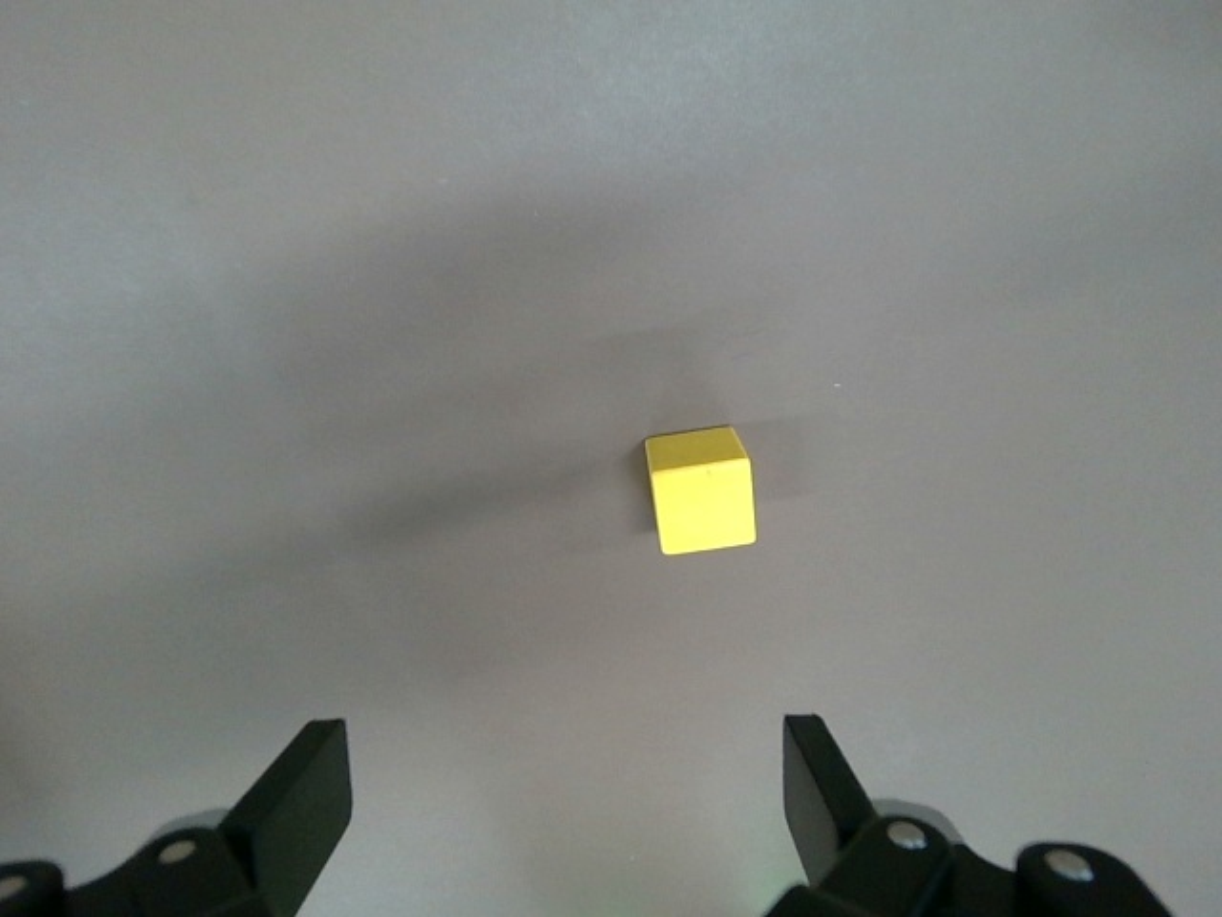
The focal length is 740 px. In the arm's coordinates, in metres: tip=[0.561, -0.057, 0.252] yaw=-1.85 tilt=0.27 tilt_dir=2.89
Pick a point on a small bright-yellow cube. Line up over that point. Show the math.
Small bright-yellow cube: pixel (701, 467)
Spot straight below the gripper: (585, 393)
Error right in the image ≈ 0.058 m
Error up in the image ≈ -0.025 m
Image right, in the arm's axes = (cos(yaw), sin(yaw)) = (cos(-1.85), sin(-1.85)) = (-0.276, -0.961)
Image up, in the arm's axes = (-sin(yaw), cos(yaw)) = (0.961, -0.276)
Move = error right × image right + error up × image up = 0.058 × (-0.276, -0.961) + (-0.025) × (0.961, -0.276) = (-0.040, -0.049) m
Goal = tip + move = (0.561, -0.057) + (-0.040, -0.049) = (0.521, -0.106) m
Length of the move = √((-0.040)² + (-0.049)²) = 0.063 m
Lined up before moving (within 0.02 m)? 0.063 ≥ 0.02, so no
